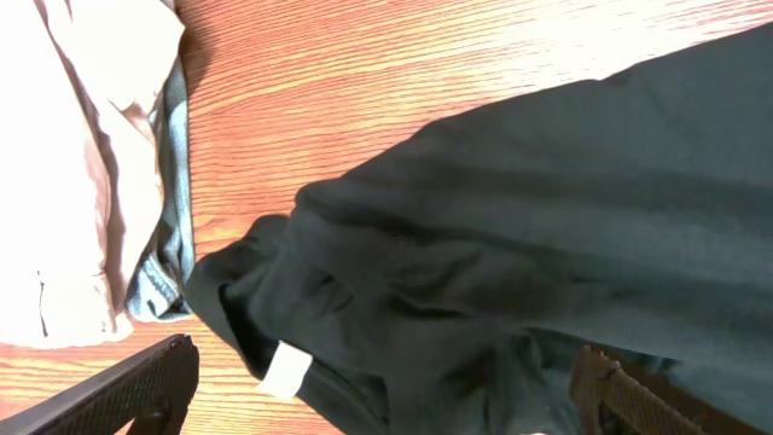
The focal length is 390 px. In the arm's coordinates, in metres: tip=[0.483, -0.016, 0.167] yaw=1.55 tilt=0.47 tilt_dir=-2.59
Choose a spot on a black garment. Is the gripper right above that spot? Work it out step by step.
Black garment: pixel (557, 225)
Where the gripper would land: (452, 256)
Error right in the picture ≈ 0.062 m
Error up in the picture ≈ 0.022 m
Picture right, in the arm's axes = (cos(yaw), sin(yaw)) = (cos(1.55), sin(1.55)) = (0.021, 1.000)
Picture up, in the arm's axes = (-sin(yaw), cos(yaw)) = (-1.000, 0.021)
Move = error right × picture right + error up × picture up = 0.062 × (0.021, 1.000) + 0.022 × (-1.000, 0.021) = (-0.021, 0.062) m
New position = tip + move = (0.483, -0.016) + (-0.021, 0.062) = (0.462, 0.046) m
Distance to move = √((-0.021)² + 0.062²) = 0.065 m
Lined up (within 0.02 m)? 0.065 ≥ 0.02, so no
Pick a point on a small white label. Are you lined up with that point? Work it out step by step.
Small white label: pixel (291, 361)
Where the gripper would land: (452, 256)
Error right in the picture ≈ -0.110 m
Error up in the picture ≈ -0.080 m
Picture right, in the arm's axes = (cos(yaw), sin(yaw)) = (cos(1.55), sin(1.55)) = (0.021, 1.000)
Picture up, in the arm's axes = (-sin(yaw), cos(yaw)) = (-1.000, 0.021)
Move = error right × picture right + error up × picture up = -0.110 × (0.021, 1.000) + (-0.080) × (-1.000, 0.021) = (0.078, -0.112) m
New position = tip + move = (0.483, -0.016) + (0.078, -0.112) = (0.561, -0.128) m
Distance to move = √(0.078² + (-0.112)²) = 0.136 m
Lined up (within 0.02 m)? 0.136 ≥ 0.02, so no
